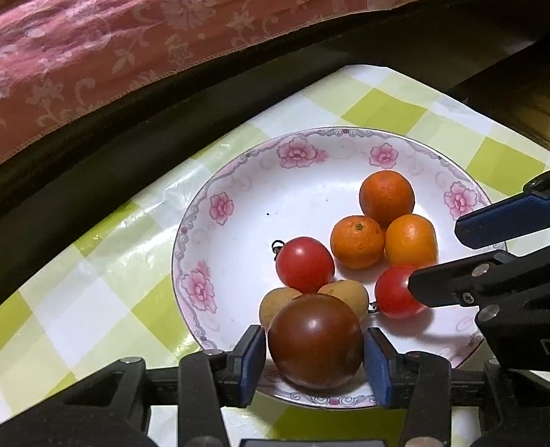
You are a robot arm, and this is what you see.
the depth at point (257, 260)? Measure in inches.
roughly 8.7 inches
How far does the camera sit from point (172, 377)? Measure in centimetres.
roughly 10.0 centimetres
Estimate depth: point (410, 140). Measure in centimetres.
roughly 23.0 centimetres
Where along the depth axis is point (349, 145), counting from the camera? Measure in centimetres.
roughly 24.8 centimetres
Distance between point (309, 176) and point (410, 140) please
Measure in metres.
roughly 0.073 metres
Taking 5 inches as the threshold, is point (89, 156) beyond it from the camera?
yep
